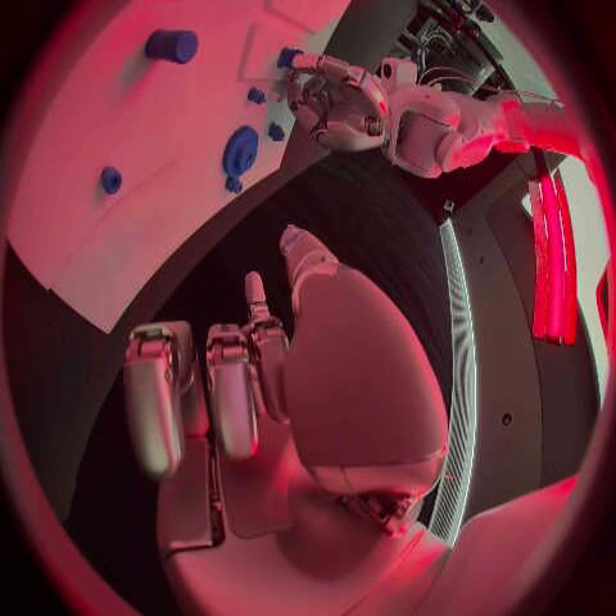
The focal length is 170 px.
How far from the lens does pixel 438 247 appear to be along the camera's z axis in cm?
184.7

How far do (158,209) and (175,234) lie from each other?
0.051 metres

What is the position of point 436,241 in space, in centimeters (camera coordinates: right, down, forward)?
(183.1, -72.4, 188.6)

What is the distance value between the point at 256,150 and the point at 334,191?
1.204 m

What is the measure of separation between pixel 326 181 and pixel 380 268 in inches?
27.23

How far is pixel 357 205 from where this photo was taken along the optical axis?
4.219ft

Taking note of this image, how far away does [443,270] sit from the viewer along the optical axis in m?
1.680

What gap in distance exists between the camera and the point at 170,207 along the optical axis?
5.78 inches

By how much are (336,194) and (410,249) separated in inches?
32.65

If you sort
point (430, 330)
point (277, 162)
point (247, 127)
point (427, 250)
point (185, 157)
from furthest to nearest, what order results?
point (427, 250), point (430, 330), point (277, 162), point (247, 127), point (185, 157)

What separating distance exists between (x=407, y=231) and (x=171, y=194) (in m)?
1.930

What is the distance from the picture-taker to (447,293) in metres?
1.543

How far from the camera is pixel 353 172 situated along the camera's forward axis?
1480 mm

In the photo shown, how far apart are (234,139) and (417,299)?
148.8 centimetres

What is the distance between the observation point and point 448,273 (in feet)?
5.524

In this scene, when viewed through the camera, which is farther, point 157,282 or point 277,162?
point 277,162

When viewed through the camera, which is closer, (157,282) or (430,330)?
(157,282)

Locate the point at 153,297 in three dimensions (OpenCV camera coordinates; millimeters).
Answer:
(-227, -13, 205)

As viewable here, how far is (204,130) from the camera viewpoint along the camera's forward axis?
124mm

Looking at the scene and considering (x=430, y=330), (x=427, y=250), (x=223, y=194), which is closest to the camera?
(x=223, y=194)

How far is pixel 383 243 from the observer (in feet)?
4.150

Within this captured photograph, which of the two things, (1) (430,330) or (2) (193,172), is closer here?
(2) (193,172)

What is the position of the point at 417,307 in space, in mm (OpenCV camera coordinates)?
(916, -5, 1206)
